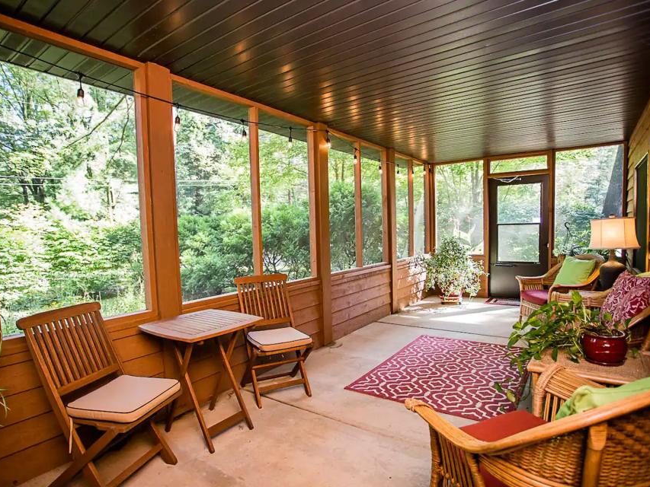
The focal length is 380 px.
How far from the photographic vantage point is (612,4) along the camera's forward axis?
1.97 metres

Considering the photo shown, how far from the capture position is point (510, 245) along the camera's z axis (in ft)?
21.2

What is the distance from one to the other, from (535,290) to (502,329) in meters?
0.69

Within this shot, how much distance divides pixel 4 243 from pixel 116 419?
1686 mm

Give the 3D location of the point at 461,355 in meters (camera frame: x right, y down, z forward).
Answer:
(1.36, 1.12, 3.73)

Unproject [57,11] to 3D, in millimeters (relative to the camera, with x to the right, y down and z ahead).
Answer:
(-1411, -1226, 2009)

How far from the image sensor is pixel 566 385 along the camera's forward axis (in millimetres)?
1553

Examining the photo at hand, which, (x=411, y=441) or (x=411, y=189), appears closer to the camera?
(x=411, y=441)

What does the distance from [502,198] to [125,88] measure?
231 inches

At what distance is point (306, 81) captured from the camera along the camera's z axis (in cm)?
297

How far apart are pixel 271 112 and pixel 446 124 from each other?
204cm

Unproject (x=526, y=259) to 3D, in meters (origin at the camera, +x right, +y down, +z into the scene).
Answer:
(3.43, 0.26, 6.32)

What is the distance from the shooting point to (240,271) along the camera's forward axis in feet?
11.8

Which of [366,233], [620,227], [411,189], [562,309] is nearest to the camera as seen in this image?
[562,309]

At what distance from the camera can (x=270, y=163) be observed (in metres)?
3.94

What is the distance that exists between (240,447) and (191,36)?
2.50m

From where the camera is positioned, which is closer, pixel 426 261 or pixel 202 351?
pixel 202 351

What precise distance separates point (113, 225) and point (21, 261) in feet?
2.08

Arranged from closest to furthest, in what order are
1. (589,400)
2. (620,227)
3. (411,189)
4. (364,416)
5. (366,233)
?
(589,400)
(364,416)
(620,227)
(366,233)
(411,189)

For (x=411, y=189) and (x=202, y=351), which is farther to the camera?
(x=411, y=189)

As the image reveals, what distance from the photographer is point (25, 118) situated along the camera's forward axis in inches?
111

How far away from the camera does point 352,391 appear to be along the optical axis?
302 centimetres

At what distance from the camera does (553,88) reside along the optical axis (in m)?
3.21
